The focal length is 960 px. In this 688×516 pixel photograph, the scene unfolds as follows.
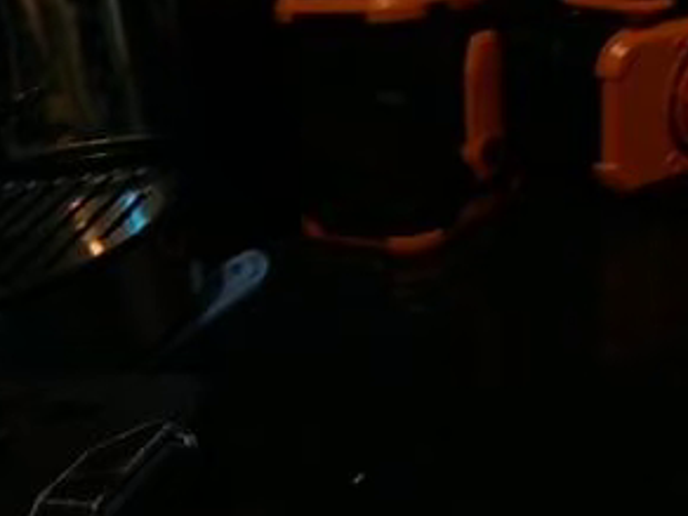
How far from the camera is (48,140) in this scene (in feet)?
1.048

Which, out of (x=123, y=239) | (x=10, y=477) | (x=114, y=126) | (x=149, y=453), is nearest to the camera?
(x=149, y=453)

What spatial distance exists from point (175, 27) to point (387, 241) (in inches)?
3.79

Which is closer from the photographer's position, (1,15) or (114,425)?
(114,425)

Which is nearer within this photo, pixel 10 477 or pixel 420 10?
pixel 10 477

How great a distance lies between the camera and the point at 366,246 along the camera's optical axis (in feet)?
1.105

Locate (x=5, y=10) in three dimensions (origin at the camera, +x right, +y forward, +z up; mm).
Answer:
(-102, 310, 75)

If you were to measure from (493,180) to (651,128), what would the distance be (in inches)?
2.29

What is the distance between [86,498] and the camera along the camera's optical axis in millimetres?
83

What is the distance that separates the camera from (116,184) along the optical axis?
30.9 cm

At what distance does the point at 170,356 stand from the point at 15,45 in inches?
4.41

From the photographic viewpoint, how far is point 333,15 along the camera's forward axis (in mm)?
314

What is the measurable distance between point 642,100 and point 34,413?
23.3 cm

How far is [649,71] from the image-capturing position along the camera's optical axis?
0.332m

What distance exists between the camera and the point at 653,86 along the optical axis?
0.335m

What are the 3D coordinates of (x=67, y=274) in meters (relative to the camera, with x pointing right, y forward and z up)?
(-0.071, 0.257, -0.005)

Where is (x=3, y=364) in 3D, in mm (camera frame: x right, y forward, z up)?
(-81, 235, -25)

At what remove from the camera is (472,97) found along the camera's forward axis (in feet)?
1.077

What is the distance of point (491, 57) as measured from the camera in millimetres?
333

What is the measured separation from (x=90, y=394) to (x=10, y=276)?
0.073 meters

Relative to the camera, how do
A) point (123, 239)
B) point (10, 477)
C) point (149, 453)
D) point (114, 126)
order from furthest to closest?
point (114, 126) > point (123, 239) > point (10, 477) > point (149, 453)

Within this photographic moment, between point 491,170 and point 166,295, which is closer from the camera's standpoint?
point 166,295
